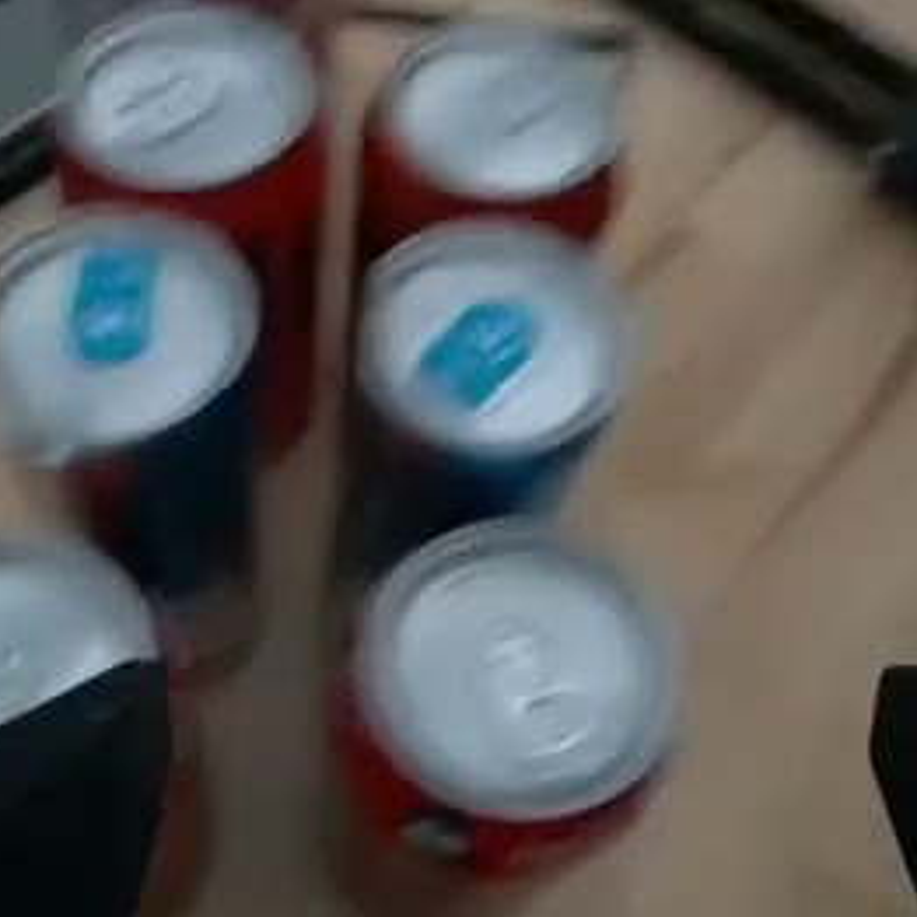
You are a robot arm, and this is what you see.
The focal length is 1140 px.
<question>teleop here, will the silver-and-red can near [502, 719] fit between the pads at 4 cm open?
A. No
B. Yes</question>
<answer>A</answer>
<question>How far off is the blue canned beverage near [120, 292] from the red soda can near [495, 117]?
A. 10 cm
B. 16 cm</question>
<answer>A</answer>
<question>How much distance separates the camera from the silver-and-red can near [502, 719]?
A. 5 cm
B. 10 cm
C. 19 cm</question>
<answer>C</answer>
